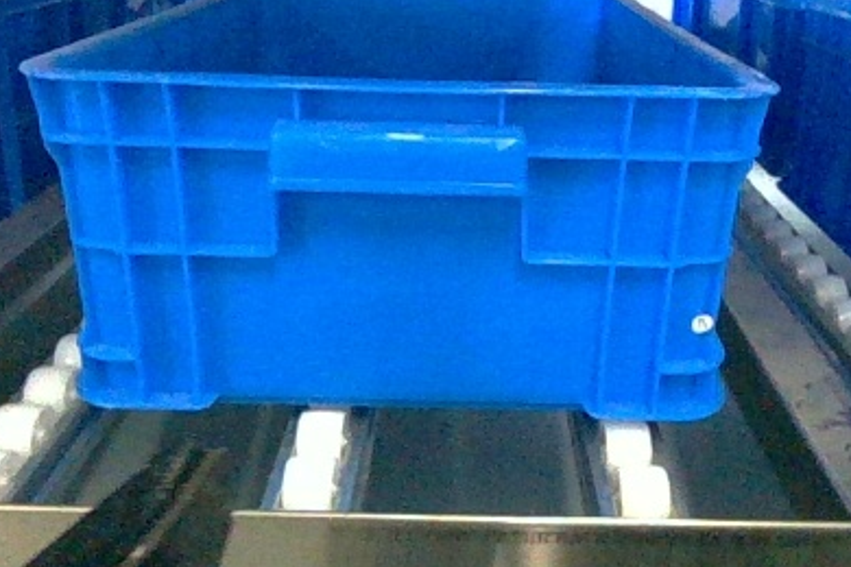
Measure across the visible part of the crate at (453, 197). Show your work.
True span: about 29.1 cm
Opposite edges: (66, 190), (733, 203)
Span in the image = sqrt((733 - 66)^2 + (203 - 190)^2) = 667 px
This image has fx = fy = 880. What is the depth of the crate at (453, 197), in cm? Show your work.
Distance from the camera = focal length * true span / span in the image = 880 * 29.1 / 667 = 38.4 cm
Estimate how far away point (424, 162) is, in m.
0.358
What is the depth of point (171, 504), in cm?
9.1
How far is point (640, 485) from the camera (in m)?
0.389
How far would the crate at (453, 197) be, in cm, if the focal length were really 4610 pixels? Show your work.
Distance from the camera = focal length * true span / span in the image = 4610 * 29.1 / 667 = 201.1 cm
